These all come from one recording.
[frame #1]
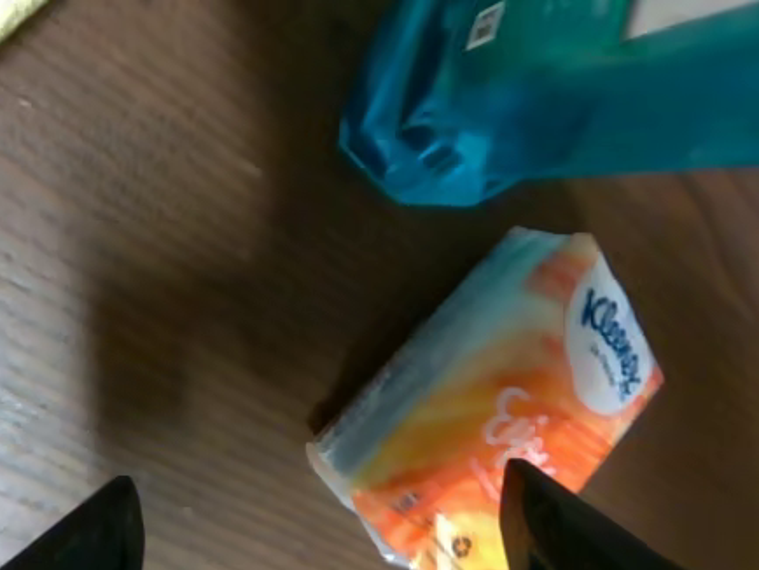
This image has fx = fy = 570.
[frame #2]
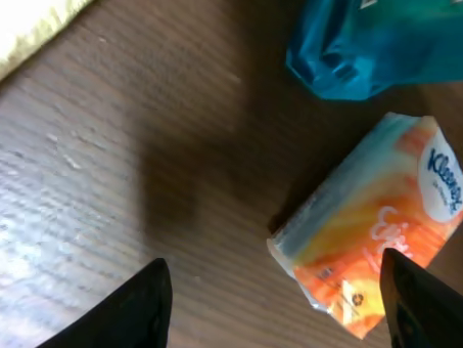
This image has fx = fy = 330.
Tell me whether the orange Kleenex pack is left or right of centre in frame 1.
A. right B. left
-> A.
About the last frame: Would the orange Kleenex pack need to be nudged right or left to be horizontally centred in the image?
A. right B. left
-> B.
